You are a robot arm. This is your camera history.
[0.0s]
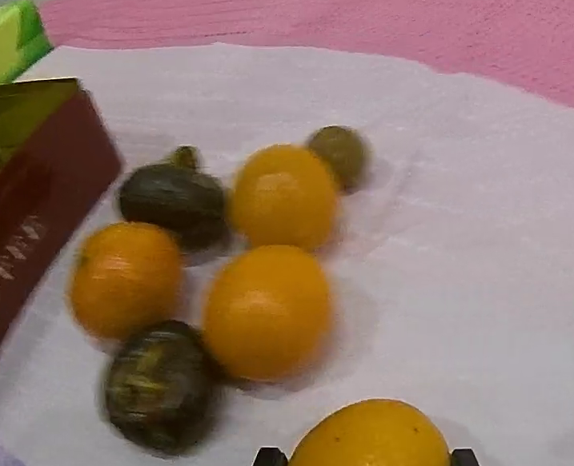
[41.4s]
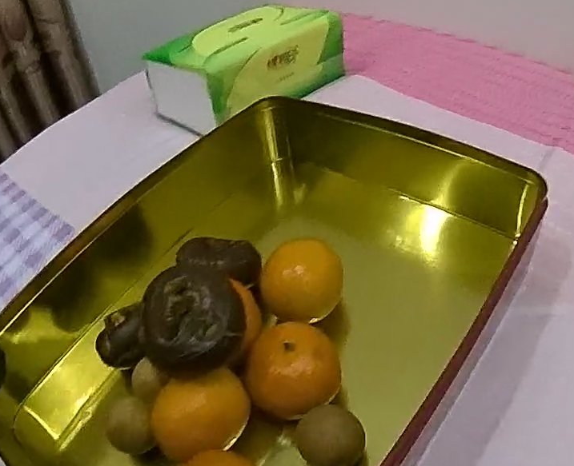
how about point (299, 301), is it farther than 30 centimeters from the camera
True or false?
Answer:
False
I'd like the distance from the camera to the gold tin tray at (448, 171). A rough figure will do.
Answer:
~25 centimeters
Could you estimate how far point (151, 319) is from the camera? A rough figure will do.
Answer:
~17 centimeters
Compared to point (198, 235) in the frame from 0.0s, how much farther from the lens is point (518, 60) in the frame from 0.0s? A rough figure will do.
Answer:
~7 centimeters
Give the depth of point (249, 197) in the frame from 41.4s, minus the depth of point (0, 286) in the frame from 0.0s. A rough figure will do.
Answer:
13 centimeters
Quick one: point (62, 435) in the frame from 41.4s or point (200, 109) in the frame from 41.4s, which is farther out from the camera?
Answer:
Point (200, 109) in the frame from 41.4s
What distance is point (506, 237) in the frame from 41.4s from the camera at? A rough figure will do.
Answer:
~25 centimeters
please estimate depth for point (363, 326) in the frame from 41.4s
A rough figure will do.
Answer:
~22 centimeters
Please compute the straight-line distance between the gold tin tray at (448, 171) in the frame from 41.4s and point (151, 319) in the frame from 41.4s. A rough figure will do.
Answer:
~17 centimeters
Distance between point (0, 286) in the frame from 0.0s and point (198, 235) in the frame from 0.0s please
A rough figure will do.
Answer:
~9 centimeters
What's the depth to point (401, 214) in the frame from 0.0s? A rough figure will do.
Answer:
~18 centimeters
